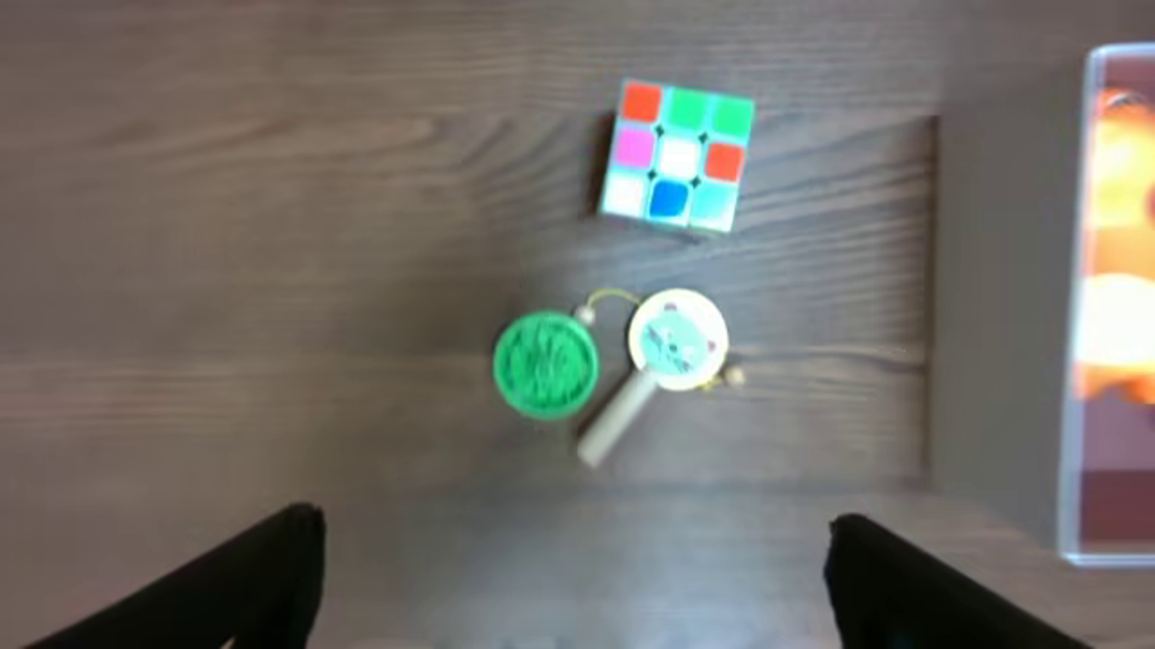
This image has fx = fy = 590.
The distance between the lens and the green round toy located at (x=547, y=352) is 28.6 cm.
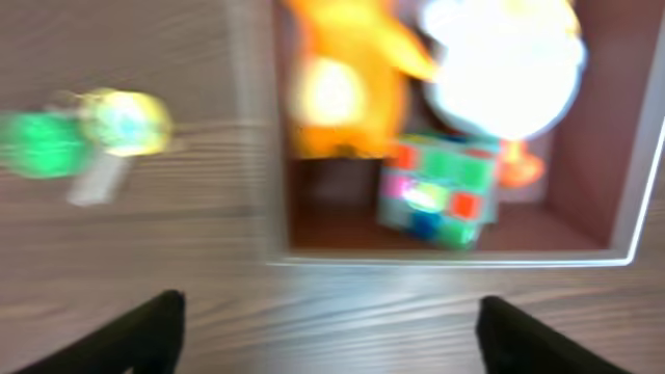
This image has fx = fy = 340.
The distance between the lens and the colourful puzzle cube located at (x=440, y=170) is 18.8 cm.
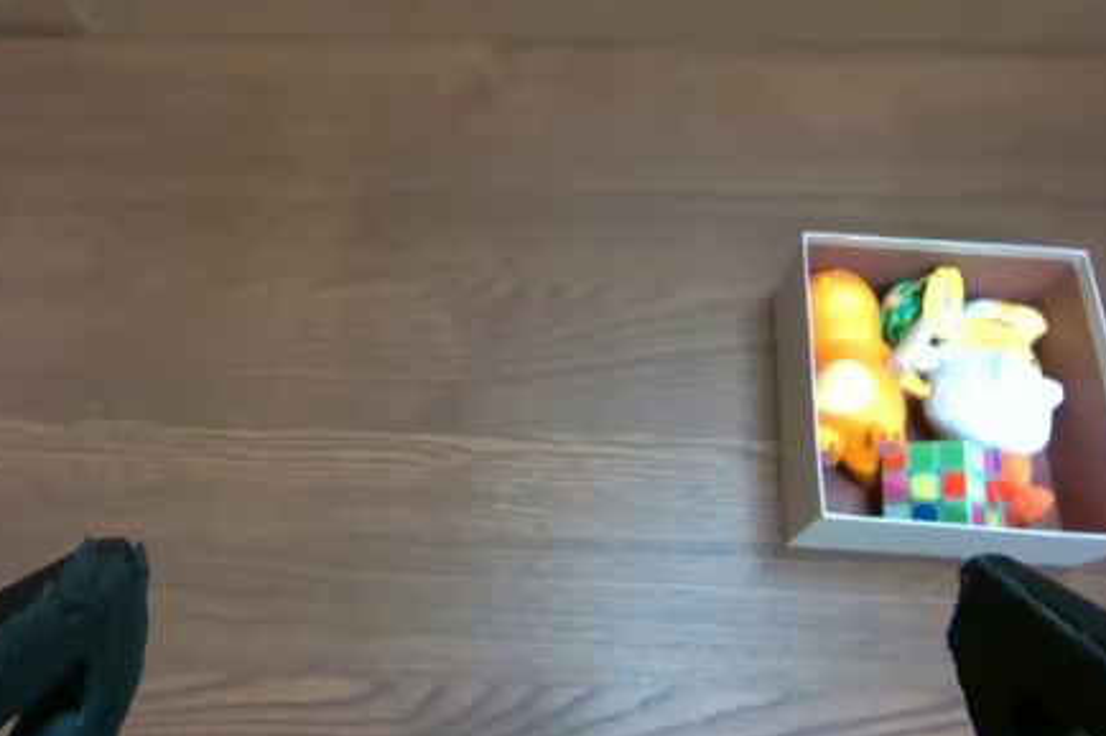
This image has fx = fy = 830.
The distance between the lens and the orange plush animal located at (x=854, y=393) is 52.9 cm.
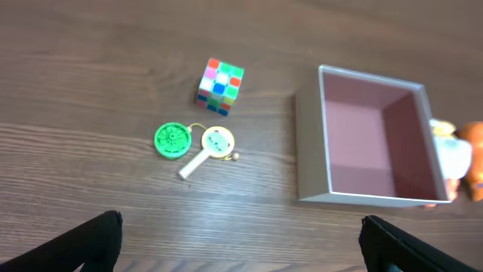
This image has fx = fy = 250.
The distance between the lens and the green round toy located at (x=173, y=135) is 35.0 cm.
